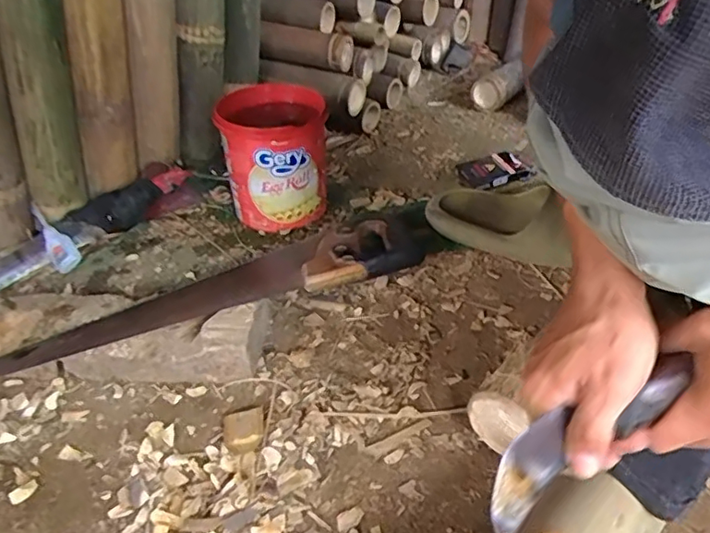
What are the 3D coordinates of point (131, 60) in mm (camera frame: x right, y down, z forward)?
(-312, -288, 813)

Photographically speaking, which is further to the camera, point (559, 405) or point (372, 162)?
point (372, 162)

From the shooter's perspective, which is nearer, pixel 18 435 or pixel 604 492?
pixel 604 492

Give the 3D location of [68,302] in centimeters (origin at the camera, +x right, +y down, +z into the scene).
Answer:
(-31.1, 3.9, 63.7)

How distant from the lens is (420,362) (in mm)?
584

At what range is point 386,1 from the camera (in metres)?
1.140

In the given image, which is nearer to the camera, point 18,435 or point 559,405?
point 559,405

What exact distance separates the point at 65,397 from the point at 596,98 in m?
0.555

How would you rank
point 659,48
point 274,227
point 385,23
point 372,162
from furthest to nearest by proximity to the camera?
point 385,23 > point 372,162 > point 274,227 > point 659,48

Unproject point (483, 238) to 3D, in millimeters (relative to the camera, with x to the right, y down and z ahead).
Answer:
(160, -34, 697)

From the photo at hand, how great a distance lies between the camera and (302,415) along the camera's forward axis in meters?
0.540

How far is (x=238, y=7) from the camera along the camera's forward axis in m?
0.878

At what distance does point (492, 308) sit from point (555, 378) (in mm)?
331

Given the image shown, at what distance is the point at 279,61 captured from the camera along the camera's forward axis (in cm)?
94.9

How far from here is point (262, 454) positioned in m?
0.505

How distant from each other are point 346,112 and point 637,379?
0.744 metres

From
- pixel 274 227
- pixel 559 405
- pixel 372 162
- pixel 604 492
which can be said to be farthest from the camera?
pixel 372 162

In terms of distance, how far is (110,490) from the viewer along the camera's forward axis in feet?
1.625

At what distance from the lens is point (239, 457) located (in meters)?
0.506

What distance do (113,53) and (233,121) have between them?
0.204 meters

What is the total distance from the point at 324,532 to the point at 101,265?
1.411ft

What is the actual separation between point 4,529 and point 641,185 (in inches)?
20.93

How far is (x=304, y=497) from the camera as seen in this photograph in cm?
47.3
